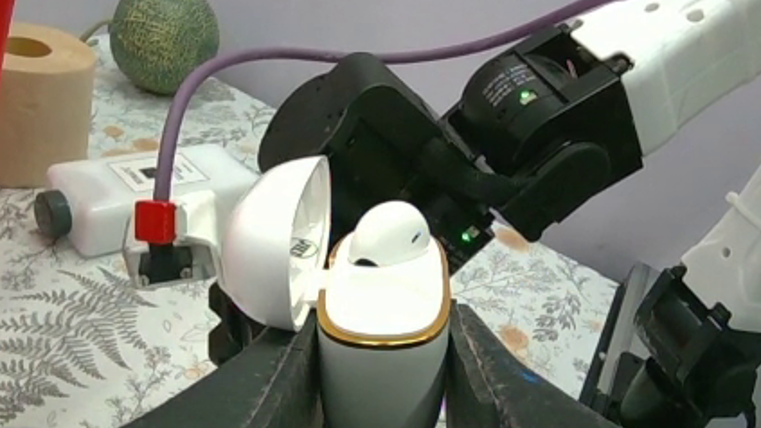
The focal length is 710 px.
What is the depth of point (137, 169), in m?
0.579
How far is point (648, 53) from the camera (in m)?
0.311
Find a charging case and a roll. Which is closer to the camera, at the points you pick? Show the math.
Charging case: pixel (382, 315), depth: about 11.7 cm
Roll: pixel (42, 112), depth: about 55.6 cm
Compare the depths: 11.7 < 55.6
Closer: charging case
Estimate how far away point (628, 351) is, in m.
0.653
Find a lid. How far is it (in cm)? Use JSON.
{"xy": [274, 247], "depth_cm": 11.0}
